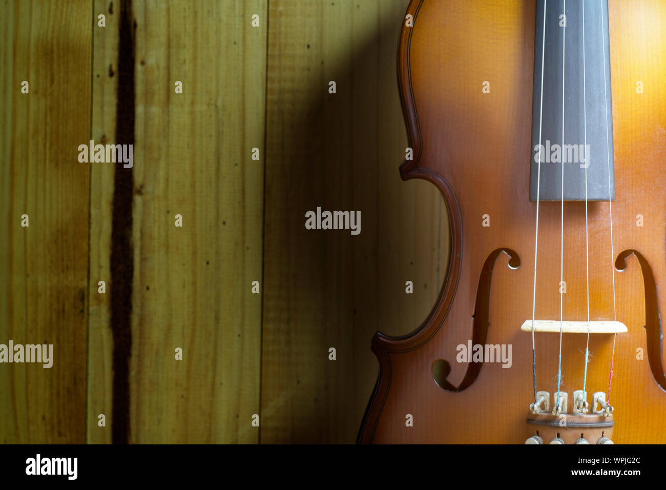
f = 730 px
Distance from the violin bridge seen at column 573, row 326 to the f-hole seen at column 477, row 324? A rough figure will do.
Answer: Around 42 mm.
depth of point column 106, row 320
A rough figure will do.
Answer: Point column 106, row 320 sits about 419 mm away.
Camera distance of the f-hole seen at column 477, row 324? A rough figure will do.
Answer: Roughly 338 mm from the viewpoint.
